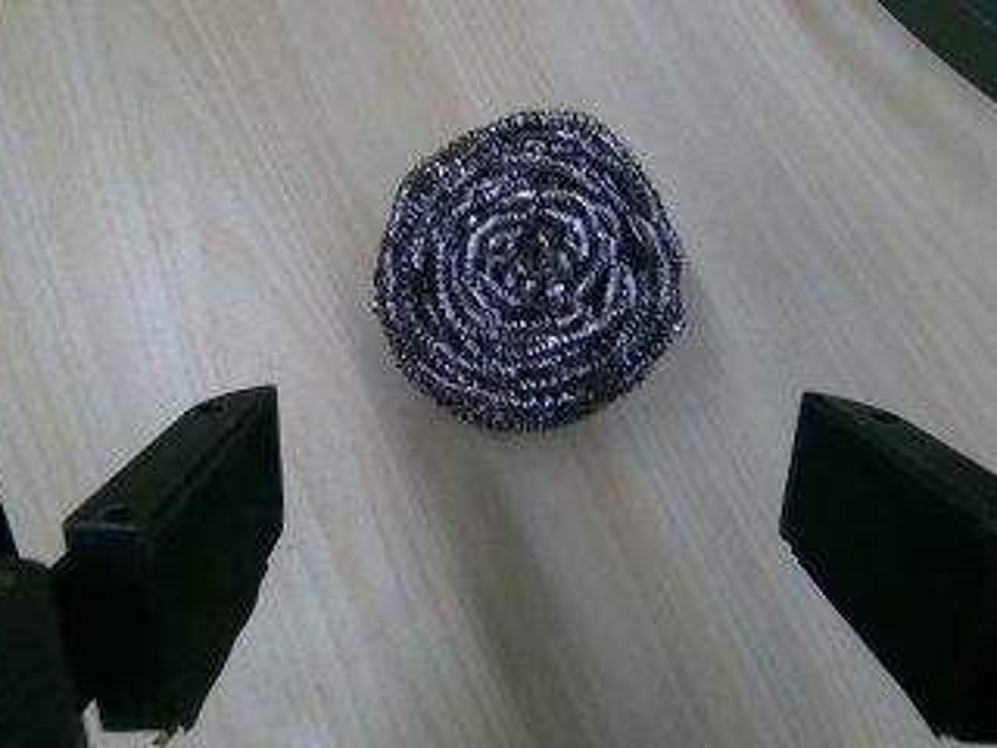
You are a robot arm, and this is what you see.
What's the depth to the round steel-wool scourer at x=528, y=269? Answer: The round steel-wool scourer at x=528, y=269 sits about 11.7 cm away.
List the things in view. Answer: A metal scourer, two black gripper fingers, a wood-grain surface and part of a dark object in the top right corner.
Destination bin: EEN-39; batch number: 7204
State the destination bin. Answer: The destination bin is EEN-39.
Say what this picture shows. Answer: A round, coiled metal scourer sits on a pale wood-grain surface, with two black gripper fingers reaching in from the left and right.
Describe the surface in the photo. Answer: It is a pale, light-brown surface with a wood-grain pattern.
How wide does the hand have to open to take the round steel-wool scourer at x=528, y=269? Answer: The round steel-wool scourer at x=528, y=269: about 5.4 cm.
